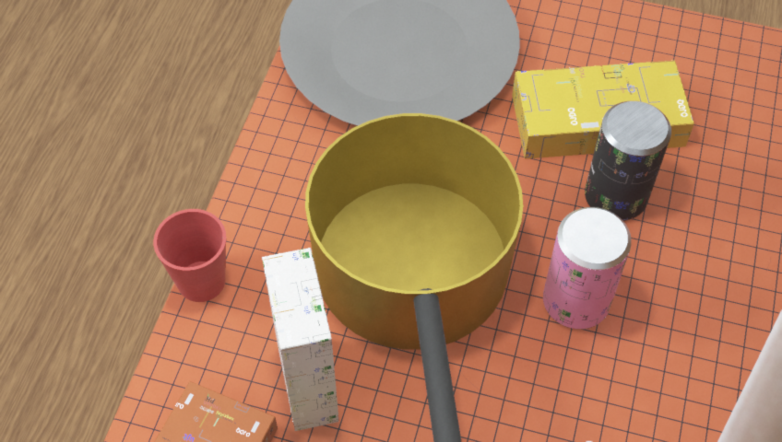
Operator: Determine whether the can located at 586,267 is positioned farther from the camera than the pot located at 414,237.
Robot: No
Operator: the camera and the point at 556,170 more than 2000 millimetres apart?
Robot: No
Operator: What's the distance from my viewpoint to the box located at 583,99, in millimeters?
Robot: 1204 millimetres
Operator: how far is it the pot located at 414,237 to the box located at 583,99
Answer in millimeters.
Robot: 235 millimetres
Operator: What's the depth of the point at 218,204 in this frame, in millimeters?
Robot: 1180 millimetres
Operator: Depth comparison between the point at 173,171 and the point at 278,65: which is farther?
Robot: The point at 173,171
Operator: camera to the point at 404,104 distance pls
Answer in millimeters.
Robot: 1246 millimetres
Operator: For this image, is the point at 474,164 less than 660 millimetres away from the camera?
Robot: No
